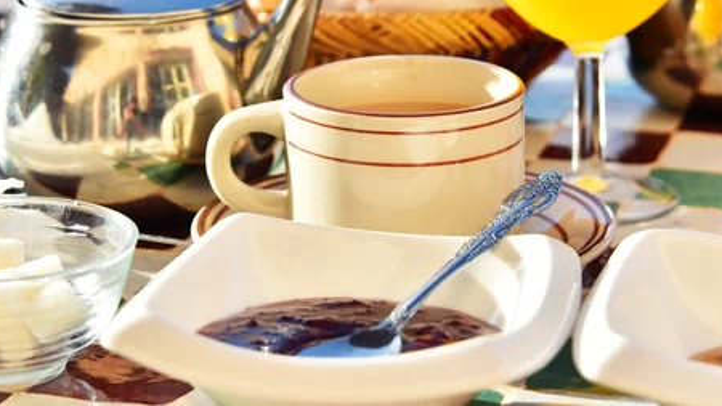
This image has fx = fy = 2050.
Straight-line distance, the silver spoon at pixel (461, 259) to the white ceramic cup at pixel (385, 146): 65 millimeters.
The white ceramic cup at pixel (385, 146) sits 710 millimeters from the camera.
